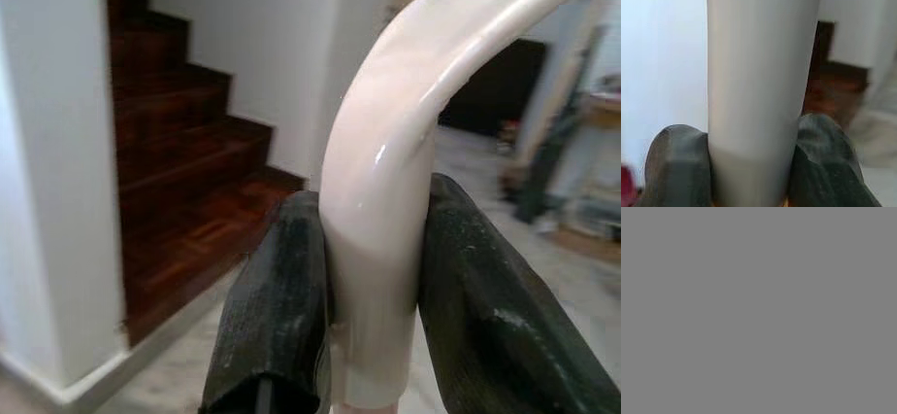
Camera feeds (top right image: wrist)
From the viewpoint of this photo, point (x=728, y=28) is seven centimetres away.
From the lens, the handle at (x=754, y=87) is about seven centimetres away.
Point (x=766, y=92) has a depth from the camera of seven centimetres.
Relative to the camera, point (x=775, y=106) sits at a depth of seven centimetres.
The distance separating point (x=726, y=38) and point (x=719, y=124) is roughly two centimetres.
